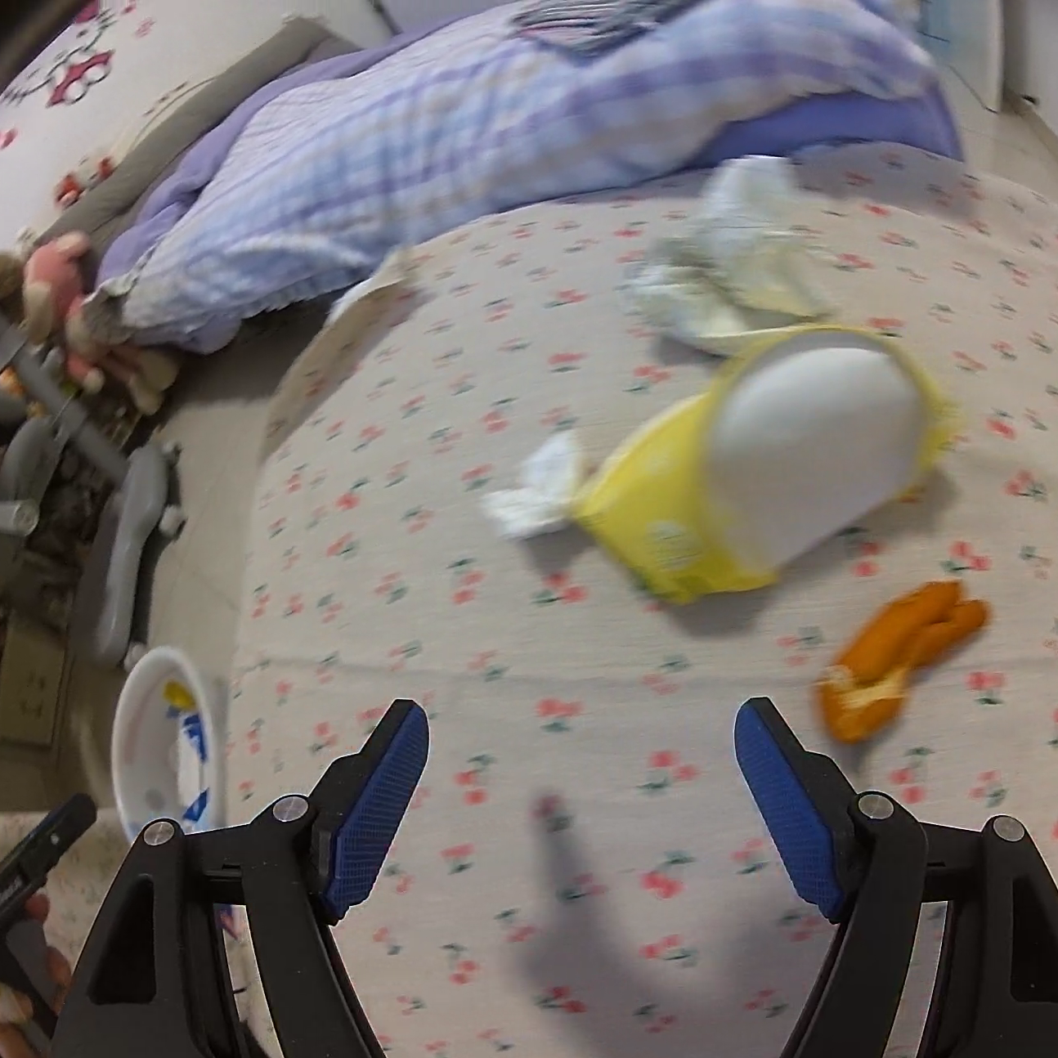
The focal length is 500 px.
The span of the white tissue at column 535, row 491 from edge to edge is 4 cm.
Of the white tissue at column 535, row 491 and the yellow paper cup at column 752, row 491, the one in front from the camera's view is the yellow paper cup.
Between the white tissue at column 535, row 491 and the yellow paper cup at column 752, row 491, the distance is 9 cm.
